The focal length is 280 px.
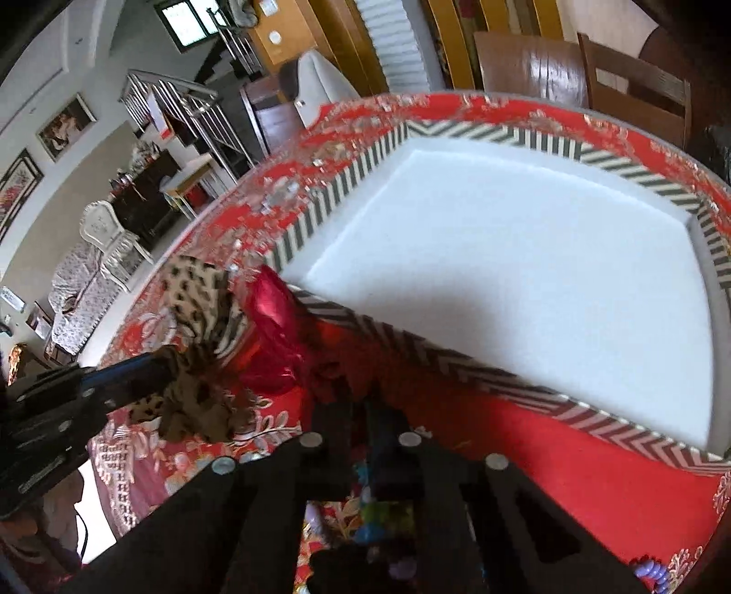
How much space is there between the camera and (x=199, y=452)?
15.2cm

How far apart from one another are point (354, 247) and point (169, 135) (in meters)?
3.16

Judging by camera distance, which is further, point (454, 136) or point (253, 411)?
point (454, 136)

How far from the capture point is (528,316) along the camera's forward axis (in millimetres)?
132

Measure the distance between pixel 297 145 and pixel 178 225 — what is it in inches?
115.71

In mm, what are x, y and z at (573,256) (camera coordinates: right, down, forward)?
(144, -37, 138)

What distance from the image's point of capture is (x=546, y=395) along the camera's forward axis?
0.08 meters

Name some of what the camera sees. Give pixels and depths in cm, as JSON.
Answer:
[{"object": "red satin bow", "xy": [277, 329], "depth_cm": 13.1}]

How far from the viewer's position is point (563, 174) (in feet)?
0.58

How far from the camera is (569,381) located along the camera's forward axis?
4.14 inches

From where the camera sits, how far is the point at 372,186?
0.764 ft

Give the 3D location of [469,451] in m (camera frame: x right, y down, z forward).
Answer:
(0.053, 0.063, 0.108)

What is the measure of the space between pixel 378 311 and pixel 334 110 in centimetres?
51.4

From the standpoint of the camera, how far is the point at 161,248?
2.46 meters

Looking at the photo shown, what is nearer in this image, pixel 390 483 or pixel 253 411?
pixel 390 483

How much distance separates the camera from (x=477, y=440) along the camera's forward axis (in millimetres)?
110

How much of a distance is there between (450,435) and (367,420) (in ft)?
0.17

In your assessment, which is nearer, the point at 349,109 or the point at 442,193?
the point at 442,193
